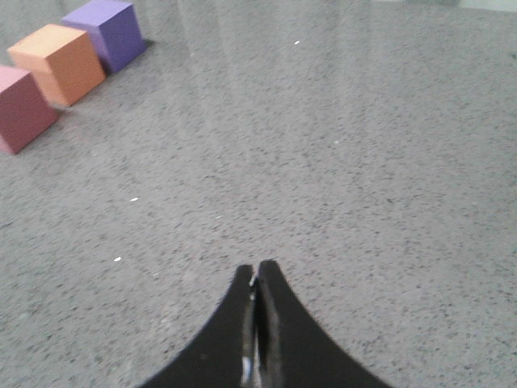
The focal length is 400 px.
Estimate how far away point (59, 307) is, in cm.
27.9
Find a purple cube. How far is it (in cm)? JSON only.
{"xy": [110, 23], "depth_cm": 46.0}
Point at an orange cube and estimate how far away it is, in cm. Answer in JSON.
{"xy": [58, 52], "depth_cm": 41.8}
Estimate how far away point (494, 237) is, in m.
0.285
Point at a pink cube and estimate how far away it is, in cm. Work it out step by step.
Pixel: (26, 113)
Edges: (28, 71), (28, 142)
Apparent size = 142 − 71 = 71 px
Physical size ≈ 7.0 cm
Depth = focal length × physical size / apparent size = 400 × 7.0 / 71 = 39.4 cm
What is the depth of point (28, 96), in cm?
39.7
